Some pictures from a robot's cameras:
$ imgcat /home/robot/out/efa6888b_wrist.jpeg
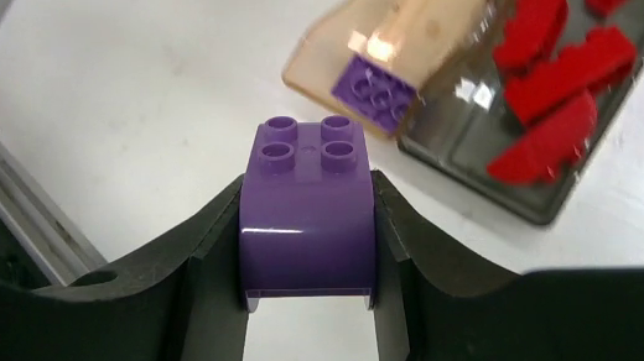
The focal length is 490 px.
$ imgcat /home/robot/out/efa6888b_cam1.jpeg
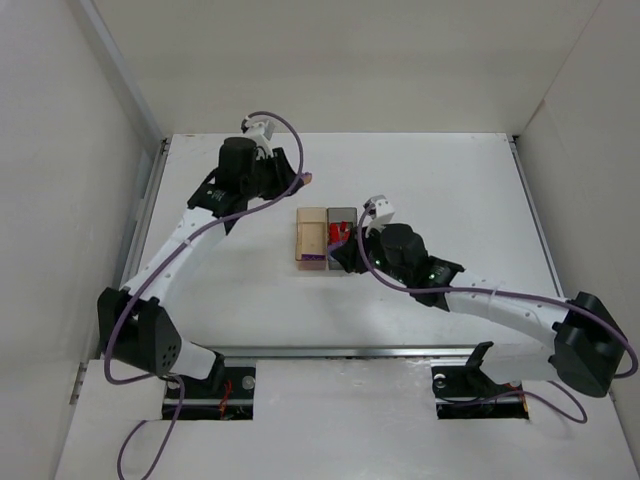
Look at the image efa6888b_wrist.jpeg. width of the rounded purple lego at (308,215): 1.2 inches
